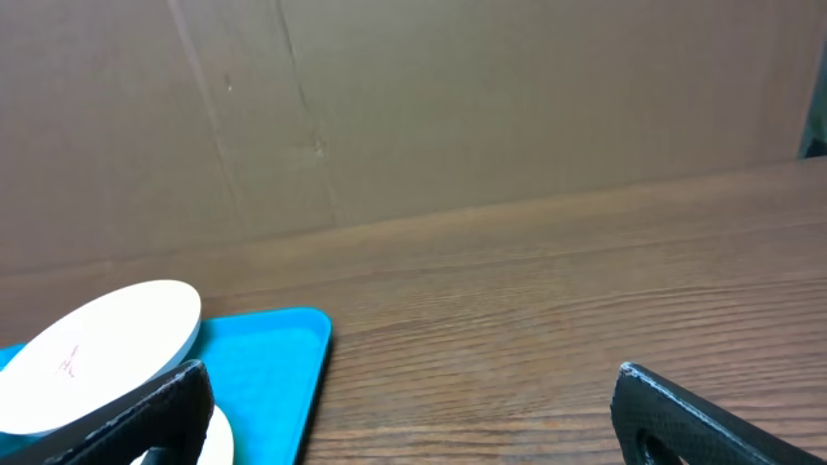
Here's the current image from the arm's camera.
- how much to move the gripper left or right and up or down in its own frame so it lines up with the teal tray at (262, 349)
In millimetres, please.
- It's 145 mm to the left and 204 mm down.
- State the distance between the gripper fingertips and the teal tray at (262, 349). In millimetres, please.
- 355 mm away.
